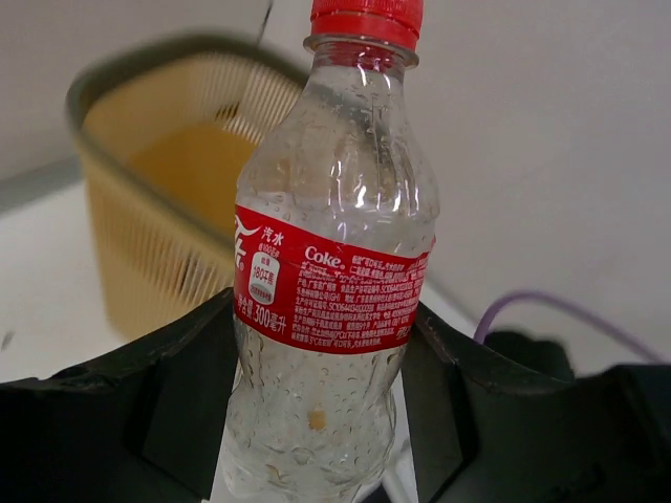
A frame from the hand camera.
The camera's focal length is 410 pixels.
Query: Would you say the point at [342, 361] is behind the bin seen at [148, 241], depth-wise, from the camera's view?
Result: Nope.
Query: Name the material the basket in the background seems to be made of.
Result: Plastic
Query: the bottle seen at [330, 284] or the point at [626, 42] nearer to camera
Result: From the camera's viewpoint, the closer of the bottle seen at [330, 284] and the point at [626, 42] is the bottle seen at [330, 284].
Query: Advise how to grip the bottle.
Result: Gently around the middle, without crushing it
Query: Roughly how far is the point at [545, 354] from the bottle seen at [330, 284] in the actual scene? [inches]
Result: The real-world distance between the point at [545, 354] and the bottle seen at [330, 284] is approximately 9.8 inches.
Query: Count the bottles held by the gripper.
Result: One
